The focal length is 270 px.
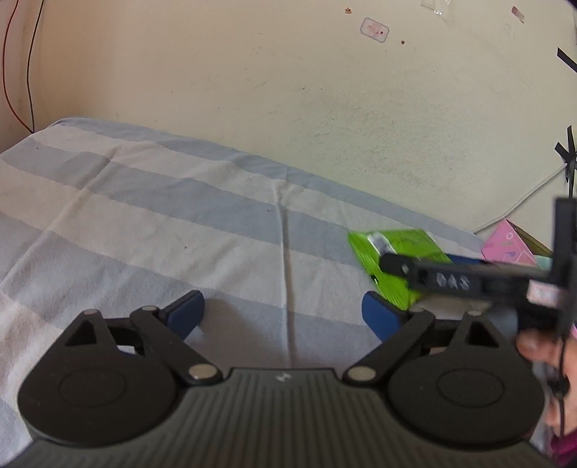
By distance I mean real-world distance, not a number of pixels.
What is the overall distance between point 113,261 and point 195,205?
0.090 m

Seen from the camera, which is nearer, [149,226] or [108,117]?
[149,226]

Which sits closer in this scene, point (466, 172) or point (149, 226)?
point (149, 226)

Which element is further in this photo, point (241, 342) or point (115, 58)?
point (115, 58)

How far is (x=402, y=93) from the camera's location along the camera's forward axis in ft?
0.930

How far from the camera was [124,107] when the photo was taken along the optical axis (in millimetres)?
302

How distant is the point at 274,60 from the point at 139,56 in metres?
0.182

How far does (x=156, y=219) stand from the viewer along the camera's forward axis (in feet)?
0.623

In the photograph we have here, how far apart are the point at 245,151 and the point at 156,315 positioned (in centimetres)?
29.3

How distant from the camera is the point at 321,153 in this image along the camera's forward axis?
1.133 ft

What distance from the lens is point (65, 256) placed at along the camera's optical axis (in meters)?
0.134

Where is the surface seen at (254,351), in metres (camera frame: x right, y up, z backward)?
(-0.016, -0.065, -0.136)

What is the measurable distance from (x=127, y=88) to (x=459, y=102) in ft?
1.502

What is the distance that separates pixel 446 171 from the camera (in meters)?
0.344

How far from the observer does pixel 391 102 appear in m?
0.292

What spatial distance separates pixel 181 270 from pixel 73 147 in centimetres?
22.3

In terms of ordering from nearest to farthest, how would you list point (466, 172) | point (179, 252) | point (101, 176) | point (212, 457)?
point (212, 457), point (179, 252), point (101, 176), point (466, 172)

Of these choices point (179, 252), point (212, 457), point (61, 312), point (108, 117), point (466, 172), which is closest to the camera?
point (212, 457)

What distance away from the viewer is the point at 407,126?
31.0 centimetres

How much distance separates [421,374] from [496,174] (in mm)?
445

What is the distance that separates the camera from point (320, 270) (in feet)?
0.666

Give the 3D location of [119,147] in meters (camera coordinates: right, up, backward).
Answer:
(-0.186, 0.098, -0.254)

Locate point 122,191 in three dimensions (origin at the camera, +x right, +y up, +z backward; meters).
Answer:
(-0.139, 0.036, -0.200)
